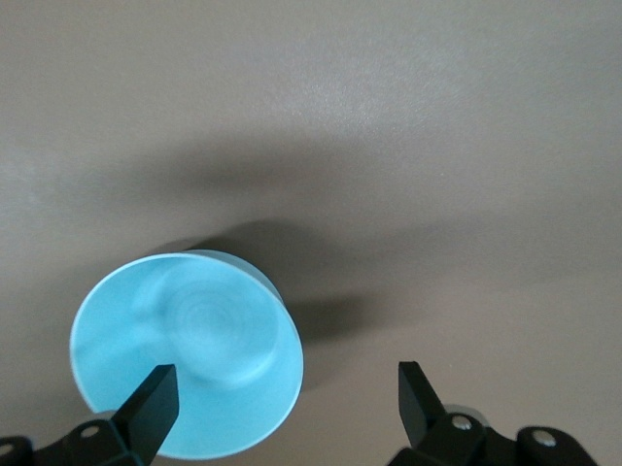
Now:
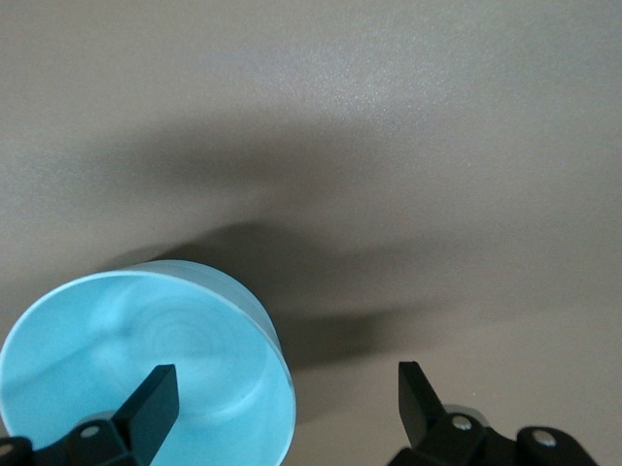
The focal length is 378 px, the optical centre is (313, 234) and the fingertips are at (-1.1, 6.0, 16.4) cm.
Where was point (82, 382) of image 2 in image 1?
[129, 354]
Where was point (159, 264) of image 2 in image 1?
[192, 252]
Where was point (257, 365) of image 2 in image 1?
[270, 339]
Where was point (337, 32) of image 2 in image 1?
[337, 70]
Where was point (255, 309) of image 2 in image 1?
[270, 288]
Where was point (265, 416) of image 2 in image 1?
[274, 383]
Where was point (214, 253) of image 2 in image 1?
[236, 244]
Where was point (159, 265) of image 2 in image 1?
[192, 252]
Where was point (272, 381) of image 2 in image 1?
[283, 351]
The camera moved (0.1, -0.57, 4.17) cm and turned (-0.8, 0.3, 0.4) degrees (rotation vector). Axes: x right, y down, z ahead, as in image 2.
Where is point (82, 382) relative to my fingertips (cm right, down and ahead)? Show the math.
Same point in image 1: (129, 354)
Lens distortion: small
With the camera's turn undone = (129, 354) rotated by (0.8, -0.3, -0.4) degrees = (128, 350)
Disparity in x = 128 - 82 = 46 px
Pixels from centre = 128 - 313 = -185 px
Depth = (focal length * move right - pixels from centre * move ahead) / disparity = (378 * 0.1 - (-185) * 4.17) / 46 = (37.8 - (-771.45)) / 46 = 809.25 / 46 = 17.6 cm
Right of the camera: about -10.9 cm
Down from the camera: about 7.0 cm
Offset = (right, down, depth) - fingertips = (-10.9, 7.0, 17.6) - (-1.1, 6.0, 16.4) = (-9.8, 1.0, 1.2) cm
Would closing now pinch that exact spot? no
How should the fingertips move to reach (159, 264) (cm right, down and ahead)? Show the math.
Same point in image 1: (192, 252)
Lens distortion: small
With the camera's turn undone = (192, 252) rotated by (0.8, -0.3, -0.4) degrees = (190, 248)
Disparity in x = 190 - 159 = 31 px
Pixels from centre = 190 - 313 = -123 px
Depth = (focal length * move right - pixels from centre * move ahead) / disparity = (378 * 0.1 - (-123) * 4.17) / 31 = (37.8 - (-512.91)) / 31 = 550.71 / 31 = 17.8 cm
Right of the camera = (x - centre x) * depth / focal length = (159 - 313) * 17.8 / 378 = -7.3 cm
Down from the camera = (y - centre y) * depth / focal length = (264 - 234) * 17.8 / 378 = 1.4 cm
Offset = (right, down, depth) - fingertips = (-7.3, 1.4, 17.8) - (-1.1, 6.0, 16.4) = (-6.2, -4.6, 1.4) cm
Would closing now pinch that exact spot? no
